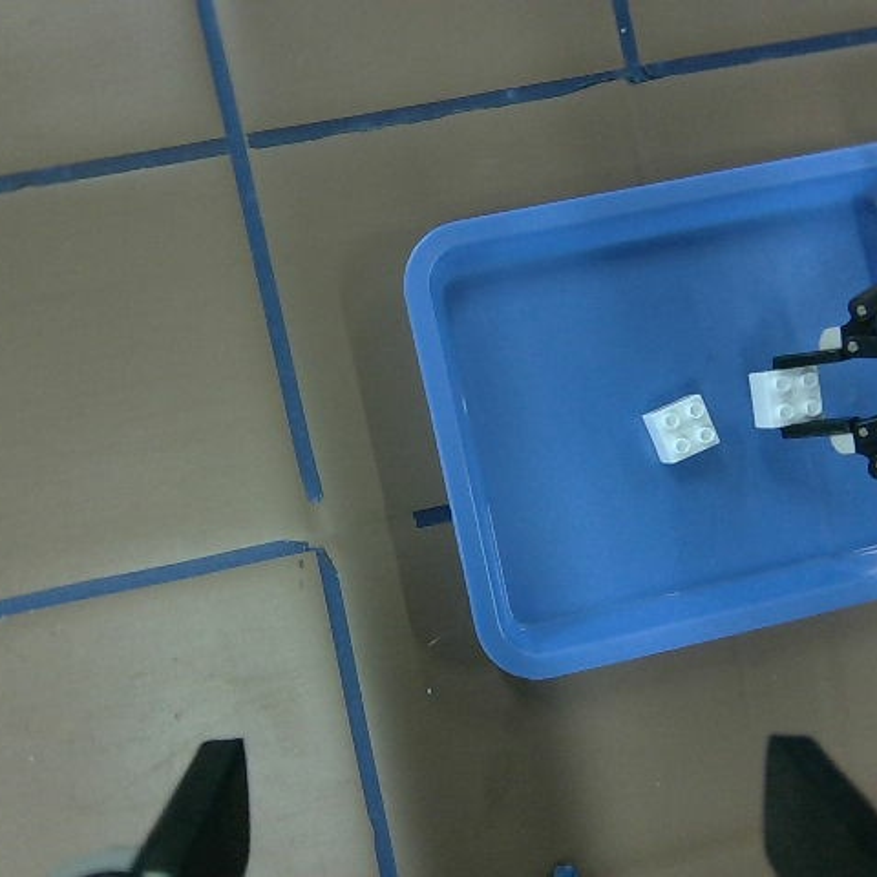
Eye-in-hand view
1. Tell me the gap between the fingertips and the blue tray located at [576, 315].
38.8 cm
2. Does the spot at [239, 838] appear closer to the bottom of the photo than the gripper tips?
yes
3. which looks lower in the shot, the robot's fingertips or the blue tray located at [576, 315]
the robot's fingertips
